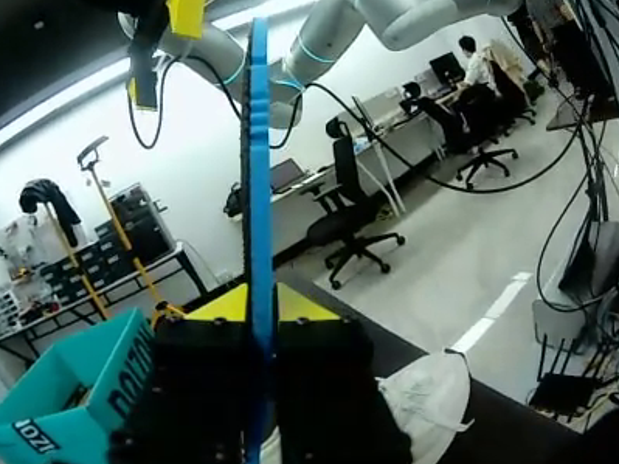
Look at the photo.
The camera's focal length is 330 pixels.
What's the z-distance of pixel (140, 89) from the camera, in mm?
~235 millimeters
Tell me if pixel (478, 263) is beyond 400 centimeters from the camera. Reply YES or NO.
NO
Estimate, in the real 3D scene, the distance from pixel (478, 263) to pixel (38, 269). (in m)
~3.815 meters
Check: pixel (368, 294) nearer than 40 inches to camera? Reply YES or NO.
NO
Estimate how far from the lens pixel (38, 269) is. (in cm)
~250.9 centimeters
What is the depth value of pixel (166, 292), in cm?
~316.2 centimeters
